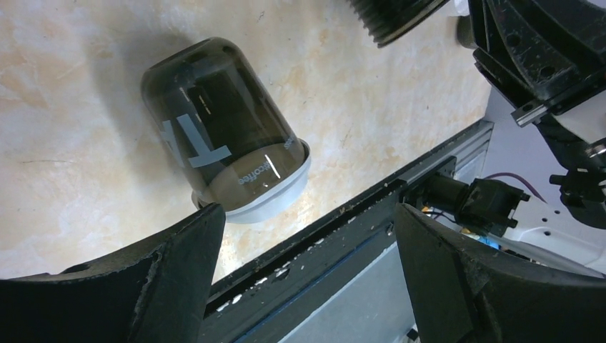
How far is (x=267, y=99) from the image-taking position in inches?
7.76

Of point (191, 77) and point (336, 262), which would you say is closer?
point (191, 77)

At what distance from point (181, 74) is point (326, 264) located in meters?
0.331

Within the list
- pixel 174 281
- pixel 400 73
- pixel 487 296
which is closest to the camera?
pixel 487 296

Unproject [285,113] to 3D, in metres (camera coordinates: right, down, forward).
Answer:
(-0.021, -0.054, 0.292)

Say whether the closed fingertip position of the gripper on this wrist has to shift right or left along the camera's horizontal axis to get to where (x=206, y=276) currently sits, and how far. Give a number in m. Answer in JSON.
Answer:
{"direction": "left", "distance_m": 0.041}

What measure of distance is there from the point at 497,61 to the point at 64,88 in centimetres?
29.2

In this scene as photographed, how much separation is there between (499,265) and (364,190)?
363 millimetres

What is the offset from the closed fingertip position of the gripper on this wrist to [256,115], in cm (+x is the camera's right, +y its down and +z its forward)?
(-3.1, -5.3, 3.6)

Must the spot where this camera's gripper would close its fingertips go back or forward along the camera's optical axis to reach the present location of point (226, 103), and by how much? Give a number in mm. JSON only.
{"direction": "forward", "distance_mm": 28}

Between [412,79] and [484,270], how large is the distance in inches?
15.73

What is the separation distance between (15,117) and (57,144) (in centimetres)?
2.3

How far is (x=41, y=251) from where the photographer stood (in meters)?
0.191

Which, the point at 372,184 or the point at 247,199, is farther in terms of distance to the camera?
the point at 372,184

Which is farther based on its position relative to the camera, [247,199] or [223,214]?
[247,199]

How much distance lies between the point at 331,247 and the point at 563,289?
38.2 cm

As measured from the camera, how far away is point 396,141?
1.490ft

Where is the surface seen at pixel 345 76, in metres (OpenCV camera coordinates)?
(0.040, -0.102, 0.332)

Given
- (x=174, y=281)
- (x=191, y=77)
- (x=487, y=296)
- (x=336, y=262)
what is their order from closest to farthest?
(x=487, y=296) → (x=174, y=281) → (x=191, y=77) → (x=336, y=262)

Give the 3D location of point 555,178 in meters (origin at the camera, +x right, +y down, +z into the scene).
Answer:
(0.251, 0.007, 0.310)

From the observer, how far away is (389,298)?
2.076 ft

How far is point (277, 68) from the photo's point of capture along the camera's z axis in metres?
0.269

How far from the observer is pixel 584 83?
18.0 centimetres

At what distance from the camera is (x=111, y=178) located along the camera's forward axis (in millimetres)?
206

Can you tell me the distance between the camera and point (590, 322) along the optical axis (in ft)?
0.163

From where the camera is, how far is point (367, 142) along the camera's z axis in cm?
40.3

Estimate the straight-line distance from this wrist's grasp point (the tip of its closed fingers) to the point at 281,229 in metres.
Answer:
0.200
